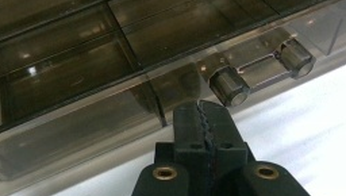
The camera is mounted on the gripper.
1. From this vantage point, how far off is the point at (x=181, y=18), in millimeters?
212 millimeters
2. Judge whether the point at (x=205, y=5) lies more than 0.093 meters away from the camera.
yes
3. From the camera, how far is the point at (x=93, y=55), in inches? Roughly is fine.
8 inches
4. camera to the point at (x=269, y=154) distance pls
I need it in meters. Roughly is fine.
0.14 meters
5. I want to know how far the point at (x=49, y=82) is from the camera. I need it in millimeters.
186 millimeters
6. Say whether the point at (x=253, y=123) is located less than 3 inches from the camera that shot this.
no
